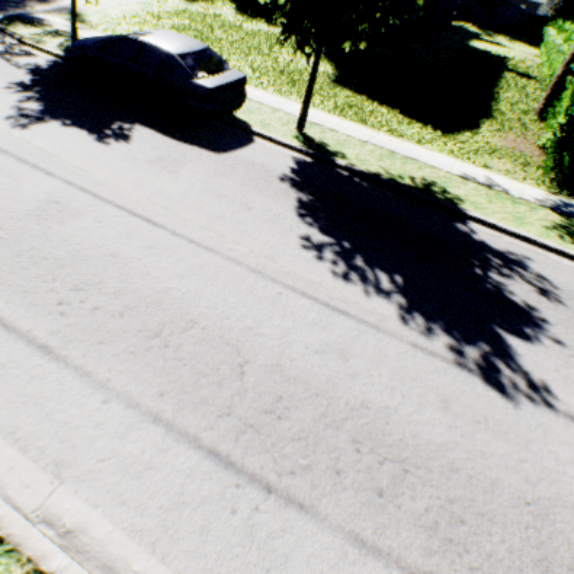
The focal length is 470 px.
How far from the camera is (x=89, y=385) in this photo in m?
4.81

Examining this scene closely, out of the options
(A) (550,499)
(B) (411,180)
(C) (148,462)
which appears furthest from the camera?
(B) (411,180)

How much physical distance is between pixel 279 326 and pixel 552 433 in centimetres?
337

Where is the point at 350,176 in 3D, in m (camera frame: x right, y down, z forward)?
(1.44, -2.54, 10.37)

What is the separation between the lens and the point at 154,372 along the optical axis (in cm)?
511

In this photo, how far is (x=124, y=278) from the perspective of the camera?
6.09m

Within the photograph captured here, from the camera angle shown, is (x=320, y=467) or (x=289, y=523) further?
(x=320, y=467)

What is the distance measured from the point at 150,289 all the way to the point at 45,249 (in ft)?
5.23

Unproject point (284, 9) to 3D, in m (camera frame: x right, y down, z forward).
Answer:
(-0.06, -6.05, 9.36)

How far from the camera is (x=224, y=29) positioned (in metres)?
18.7

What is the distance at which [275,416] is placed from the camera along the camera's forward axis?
16.6 ft

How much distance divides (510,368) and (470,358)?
1.81 ft

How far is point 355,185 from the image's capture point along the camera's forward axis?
10.0 m

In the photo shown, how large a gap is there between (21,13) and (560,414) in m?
19.4

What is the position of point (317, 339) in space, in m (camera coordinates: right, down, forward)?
(0.37, 0.62, 6.07)

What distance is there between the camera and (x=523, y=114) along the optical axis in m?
16.6

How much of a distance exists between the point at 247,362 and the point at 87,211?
3663 mm

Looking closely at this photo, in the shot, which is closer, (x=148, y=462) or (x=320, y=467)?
(x=148, y=462)

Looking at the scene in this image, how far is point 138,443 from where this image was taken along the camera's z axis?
4.49 metres

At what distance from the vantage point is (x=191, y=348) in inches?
216

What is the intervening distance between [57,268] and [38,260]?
287 millimetres

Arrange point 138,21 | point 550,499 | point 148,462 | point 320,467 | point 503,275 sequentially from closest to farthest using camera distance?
point 148,462 < point 320,467 < point 550,499 < point 503,275 < point 138,21

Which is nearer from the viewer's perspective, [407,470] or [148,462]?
[148,462]
